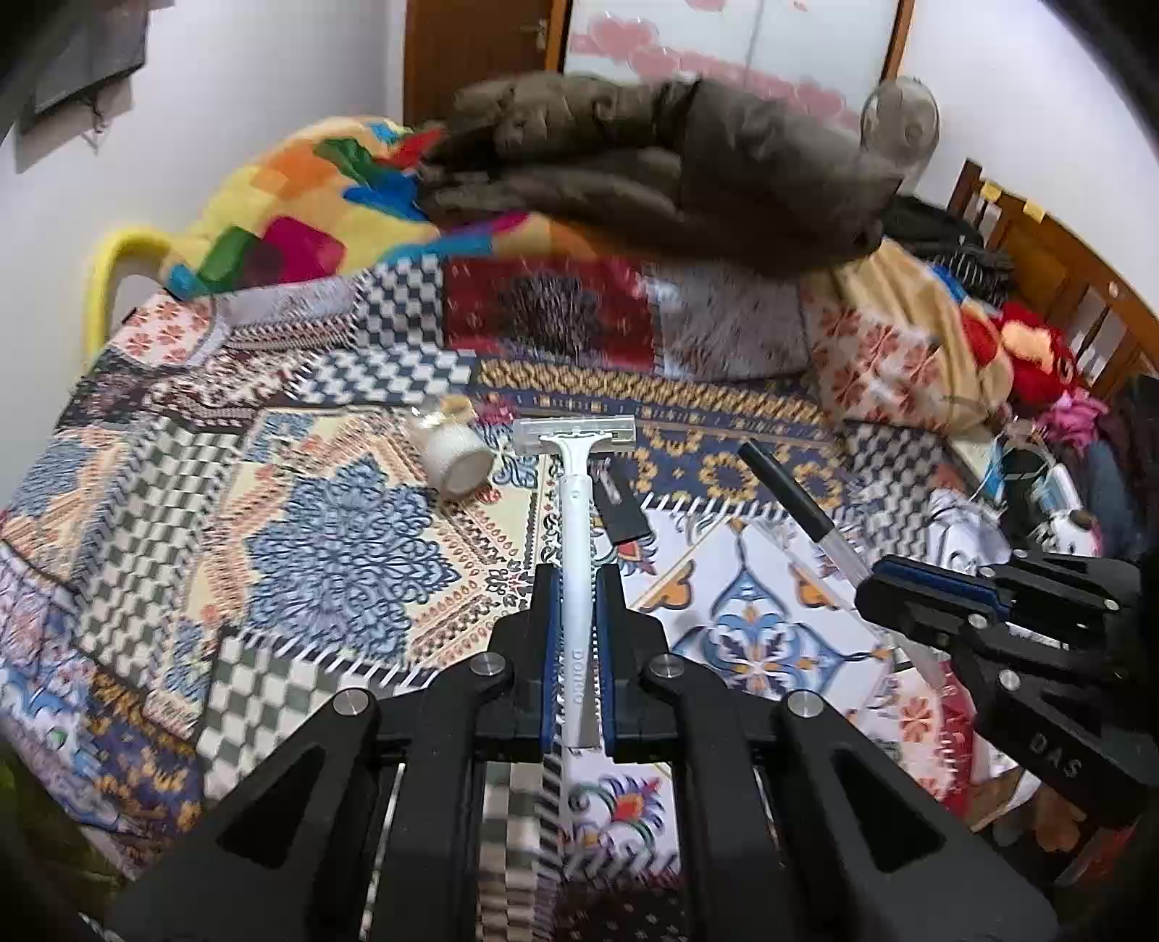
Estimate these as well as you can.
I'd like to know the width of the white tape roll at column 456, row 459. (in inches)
1.4in
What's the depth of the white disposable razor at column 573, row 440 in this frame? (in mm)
147mm
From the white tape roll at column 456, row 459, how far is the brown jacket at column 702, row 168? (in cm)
30.8cm
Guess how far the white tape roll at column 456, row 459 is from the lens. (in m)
0.227m
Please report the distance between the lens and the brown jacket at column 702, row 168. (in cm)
30.4cm
